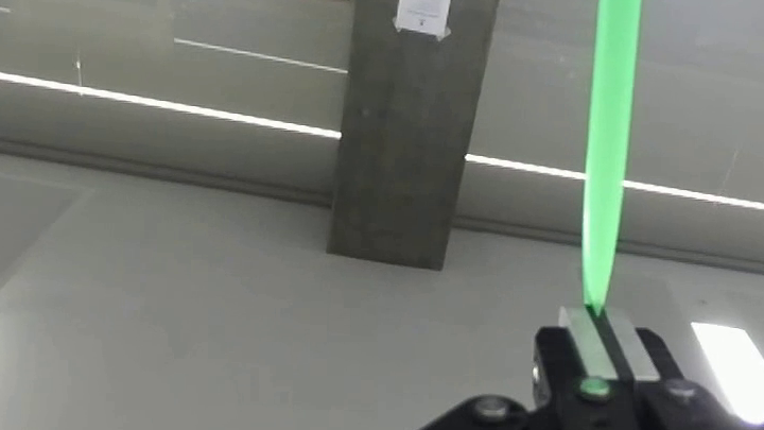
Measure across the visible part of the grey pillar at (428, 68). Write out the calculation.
True size: about 57.8 cm
Edge pixels: (349, 57), (483, 77)
Size in pixels = sqrt((483 - 349)^2 + (77 - 57)^2) = 135 px
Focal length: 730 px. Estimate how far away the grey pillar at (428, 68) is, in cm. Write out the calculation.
Depth = focal length * true size / size in pixels = 730 * 57.8 / 135 = 312.5 cm
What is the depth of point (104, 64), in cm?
359.6
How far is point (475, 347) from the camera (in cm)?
314.5
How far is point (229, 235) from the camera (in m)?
3.490
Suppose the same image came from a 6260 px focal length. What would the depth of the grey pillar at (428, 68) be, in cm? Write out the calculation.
Depth = focal length * true size / size in pixels = 6260 * 57.8 / 135 = 2680.2 cm
